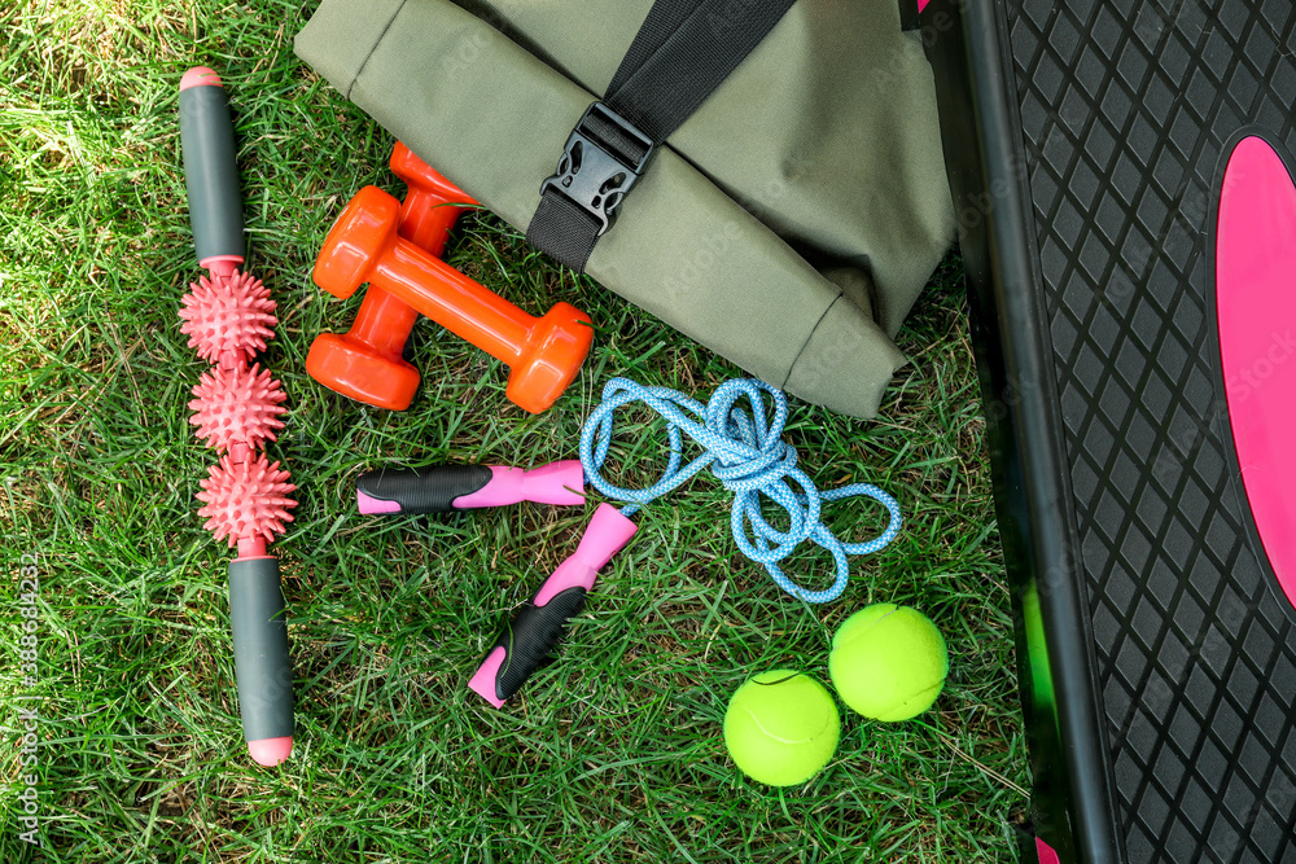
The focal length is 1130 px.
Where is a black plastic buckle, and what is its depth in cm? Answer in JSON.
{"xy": [601, 163], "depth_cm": 60.6}
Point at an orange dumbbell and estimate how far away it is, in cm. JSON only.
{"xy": [452, 301], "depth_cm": 64.8}
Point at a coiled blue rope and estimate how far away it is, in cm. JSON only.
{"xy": [739, 472], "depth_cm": 66.4}
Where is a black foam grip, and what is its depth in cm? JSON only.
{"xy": [261, 649], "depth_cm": 67.1}
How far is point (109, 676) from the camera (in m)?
0.708
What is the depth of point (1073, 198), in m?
0.561
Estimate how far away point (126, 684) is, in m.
0.709
